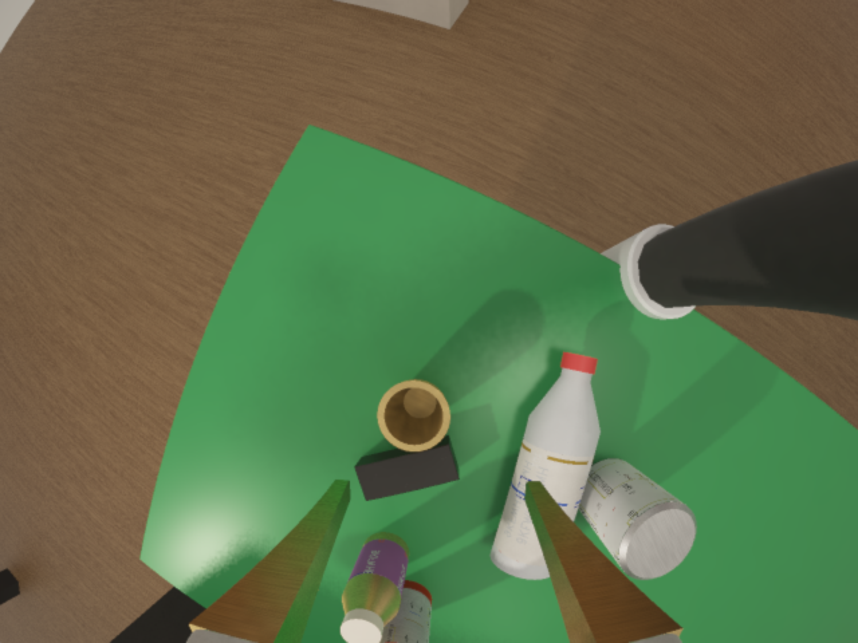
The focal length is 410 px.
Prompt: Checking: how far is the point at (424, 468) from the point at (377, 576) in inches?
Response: 3.9 in

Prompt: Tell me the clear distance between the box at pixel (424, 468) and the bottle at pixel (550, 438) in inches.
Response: 1.8 in

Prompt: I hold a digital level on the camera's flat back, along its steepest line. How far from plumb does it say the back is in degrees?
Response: 87°

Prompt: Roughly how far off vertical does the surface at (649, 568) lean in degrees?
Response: 90°

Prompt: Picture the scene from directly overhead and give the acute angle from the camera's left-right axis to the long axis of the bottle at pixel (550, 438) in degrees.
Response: 78°

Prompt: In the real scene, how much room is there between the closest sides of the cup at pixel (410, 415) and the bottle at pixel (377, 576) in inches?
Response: 4.3 in

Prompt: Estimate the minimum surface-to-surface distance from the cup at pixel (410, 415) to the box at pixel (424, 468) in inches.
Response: 0.5 in

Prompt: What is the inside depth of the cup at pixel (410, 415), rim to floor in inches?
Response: 2.5 in

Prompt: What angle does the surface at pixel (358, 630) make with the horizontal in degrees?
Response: 0°

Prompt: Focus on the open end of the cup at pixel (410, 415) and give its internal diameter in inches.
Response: 1.7 in

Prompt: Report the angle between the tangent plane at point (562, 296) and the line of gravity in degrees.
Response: 90°

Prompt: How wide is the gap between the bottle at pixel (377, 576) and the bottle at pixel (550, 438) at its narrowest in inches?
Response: 3.0 in

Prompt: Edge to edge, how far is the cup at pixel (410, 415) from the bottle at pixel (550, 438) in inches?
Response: 2.7 in

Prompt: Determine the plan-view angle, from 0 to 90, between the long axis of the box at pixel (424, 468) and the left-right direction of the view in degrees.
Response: 16°

